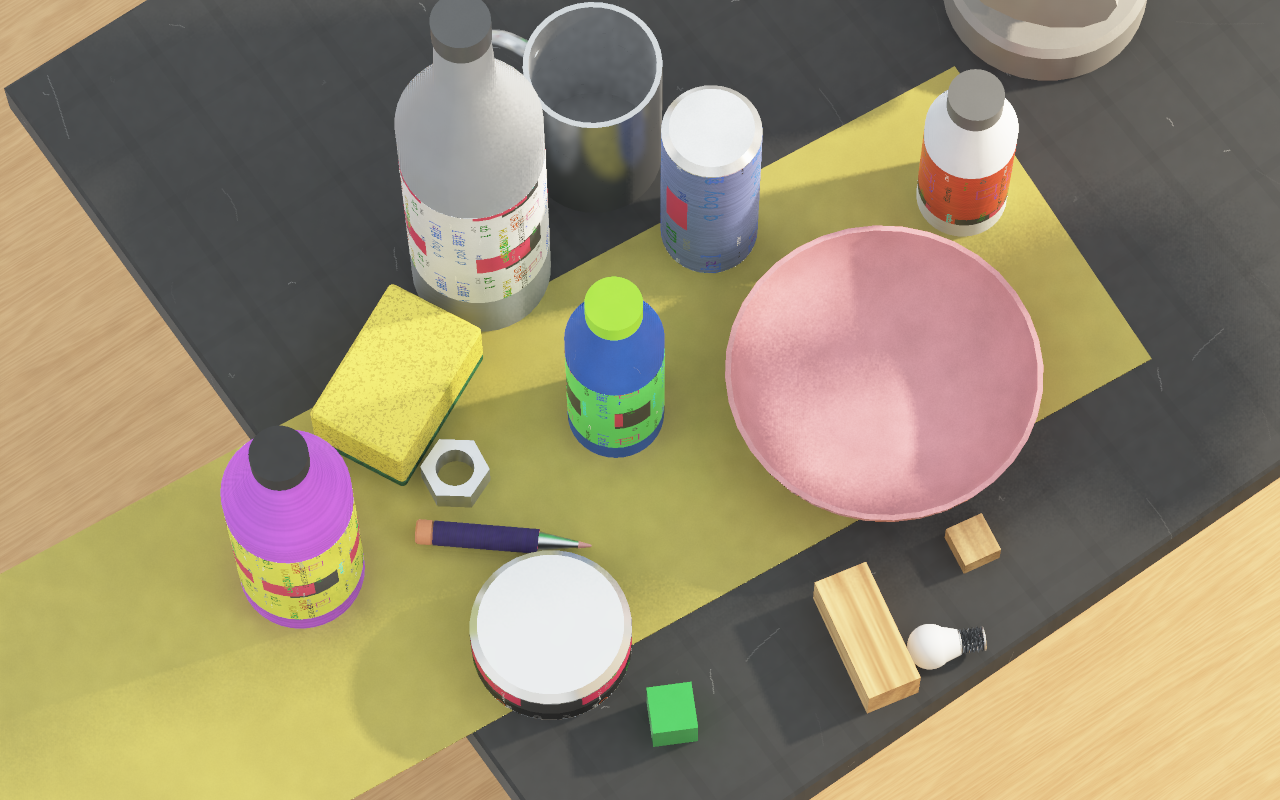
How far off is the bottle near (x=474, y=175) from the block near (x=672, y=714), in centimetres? 30 cm
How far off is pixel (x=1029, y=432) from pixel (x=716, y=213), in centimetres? 20 cm
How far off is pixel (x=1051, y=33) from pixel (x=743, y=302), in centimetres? 24 cm
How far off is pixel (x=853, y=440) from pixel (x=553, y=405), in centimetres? 16 cm
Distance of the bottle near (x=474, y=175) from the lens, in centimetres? 234 cm
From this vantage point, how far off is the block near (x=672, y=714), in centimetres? 241 cm
